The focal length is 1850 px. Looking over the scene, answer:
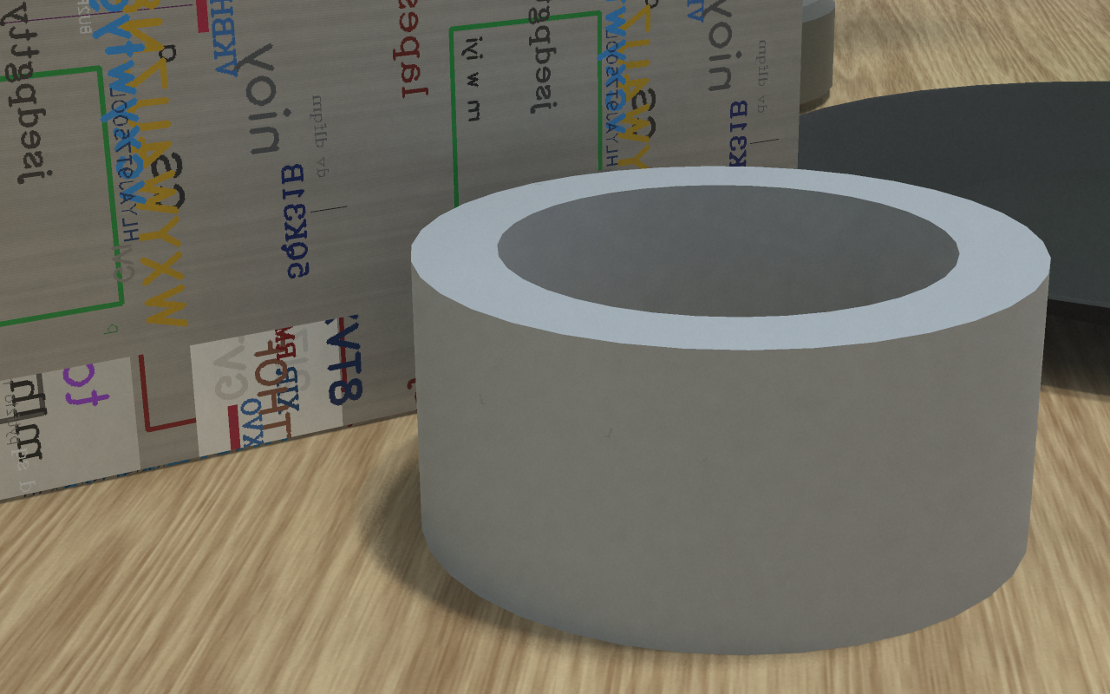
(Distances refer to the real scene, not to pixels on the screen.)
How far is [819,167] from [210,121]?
0.691ft

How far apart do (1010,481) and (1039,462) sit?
0.055m

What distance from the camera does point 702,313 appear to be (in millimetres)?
352

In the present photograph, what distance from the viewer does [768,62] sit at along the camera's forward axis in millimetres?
386

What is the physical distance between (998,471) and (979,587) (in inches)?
0.75

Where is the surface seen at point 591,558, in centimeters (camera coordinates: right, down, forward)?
(0.5, 3.1, 27.5)

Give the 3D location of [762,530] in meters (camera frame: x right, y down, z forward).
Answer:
(0.030, 0.027, 0.268)

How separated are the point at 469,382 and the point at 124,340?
82 millimetres

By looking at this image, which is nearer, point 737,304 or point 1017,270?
point 1017,270

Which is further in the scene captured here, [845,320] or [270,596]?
[270,596]

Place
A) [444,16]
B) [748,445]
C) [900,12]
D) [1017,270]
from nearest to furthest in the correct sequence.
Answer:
[748,445] → [1017,270] → [444,16] → [900,12]

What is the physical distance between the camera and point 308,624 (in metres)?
0.285

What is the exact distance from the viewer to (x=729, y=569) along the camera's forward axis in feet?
0.885

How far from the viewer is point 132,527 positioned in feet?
1.048

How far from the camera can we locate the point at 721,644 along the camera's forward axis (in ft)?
0.900

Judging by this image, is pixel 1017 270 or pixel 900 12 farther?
pixel 900 12

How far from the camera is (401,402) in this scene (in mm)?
364

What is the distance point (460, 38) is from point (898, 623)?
140 millimetres

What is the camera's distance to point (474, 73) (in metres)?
0.352

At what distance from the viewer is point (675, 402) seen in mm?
262

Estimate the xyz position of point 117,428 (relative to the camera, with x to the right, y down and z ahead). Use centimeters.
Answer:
(-7.9, 1.5, 33.6)

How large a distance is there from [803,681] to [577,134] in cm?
13.8

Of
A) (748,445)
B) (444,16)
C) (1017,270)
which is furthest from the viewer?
(444,16)
